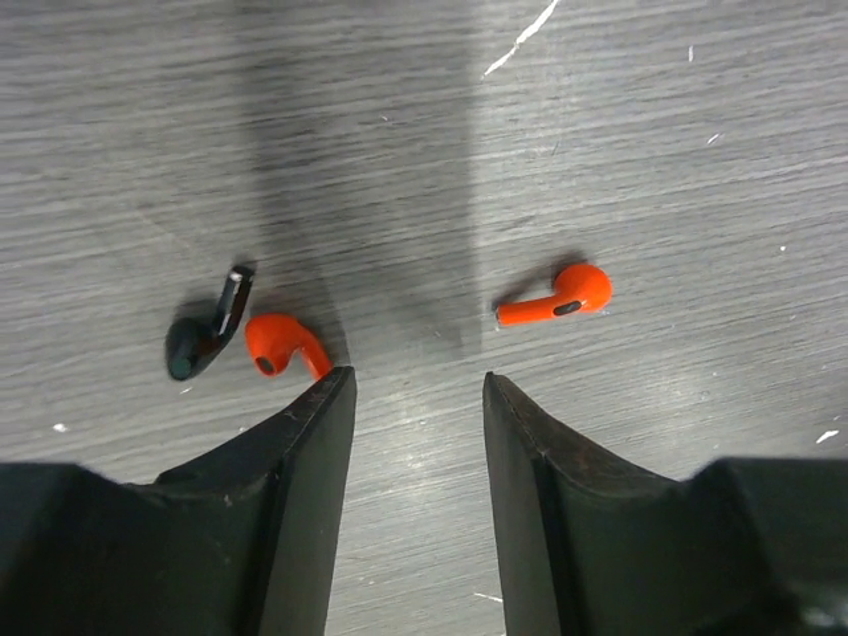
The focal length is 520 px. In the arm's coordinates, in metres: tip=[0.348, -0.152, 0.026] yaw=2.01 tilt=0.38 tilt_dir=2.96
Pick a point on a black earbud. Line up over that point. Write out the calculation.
Black earbud: pixel (206, 338)
Where the gripper would land: (409, 358)
Gap right in the image ≈ -0.053 m
Gap up in the image ≈ 0.021 m
Image right, in the arm's axes = (cos(yaw), sin(yaw)) = (cos(2.01), sin(2.01)) = (-0.425, 0.905)
Image up, in the arm's axes = (-sin(yaw), cos(yaw)) = (-0.905, -0.425)
Move = gap right × image right + gap up × image up = -0.053 × (-0.425, 0.905) + 0.021 × (-0.905, -0.425) = (0.004, -0.057) m
Target = tip + move = (0.348, -0.152) + (0.004, -0.057) = (0.352, -0.209) m
Length of the move = √(0.004² + (-0.057)²) = 0.057 m
Lined up before the move (within 0.02 m)? 0.057 ≥ 0.02, so no
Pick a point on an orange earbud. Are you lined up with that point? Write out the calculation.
Orange earbud: pixel (281, 347)
Where the gripper would land: (409, 358)
Gap right in the image ≈ -0.035 m
Gap up in the image ≈ 0.019 m
Image right, in the arm's axes = (cos(yaw), sin(yaw)) = (cos(2.01), sin(2.01)) = (-0.425, 0.905)
Image up, in the arm's axes = (-sin(yaw), cos(yaw)) = (-0.905, -0.425)
Move = gap right × image right + gap up × image up = -0.035 × (-0.425, 0.905) + 0.019 × (-0.905, -0.425) = (-0.002, -0.040) m
Target = tip + move = (0.348, -0.152) + (-0.002, -0.040) = (0.346, -0.192) m
Length of the move = √((-0.002)² + (-0.040)²) = 0.040 m
Lined up (within 0.02 m)? 0.040 ≥ 0.02, so no
